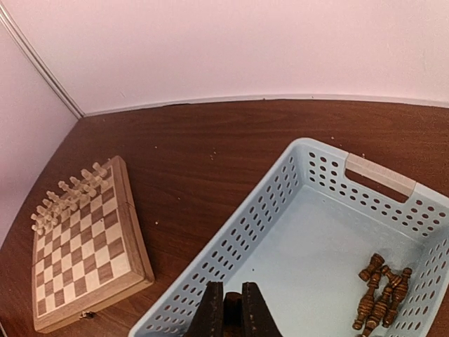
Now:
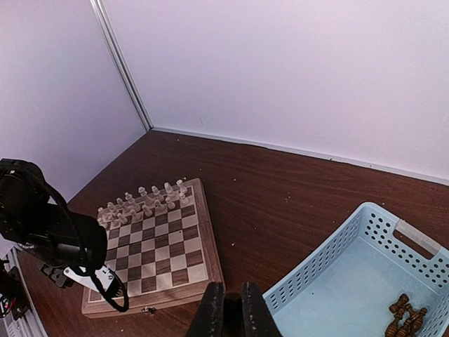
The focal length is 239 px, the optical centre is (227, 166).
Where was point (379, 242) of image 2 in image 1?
[332, 188]
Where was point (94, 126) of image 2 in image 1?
[23, 131]
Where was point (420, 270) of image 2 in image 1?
[394, 218]
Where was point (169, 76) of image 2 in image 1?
[79, 56]
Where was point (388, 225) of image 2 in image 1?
[335, 164]
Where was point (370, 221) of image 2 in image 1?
[311, 163]
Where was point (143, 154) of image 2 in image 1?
[74, 145]
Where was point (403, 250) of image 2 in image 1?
[365, 195]
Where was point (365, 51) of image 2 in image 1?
out of view
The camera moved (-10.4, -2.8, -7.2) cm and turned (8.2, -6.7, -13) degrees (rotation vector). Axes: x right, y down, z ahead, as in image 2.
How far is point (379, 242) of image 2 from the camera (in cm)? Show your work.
Match in image 1: (332, 188)
Lens distortion: too large to triangulate
Depth ≈ 32.4 cm
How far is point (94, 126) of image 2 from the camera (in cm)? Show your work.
Match in image 1: (23, 131)
Lens distortion: too large to triangulate
Depth ≈ 77.2 cm
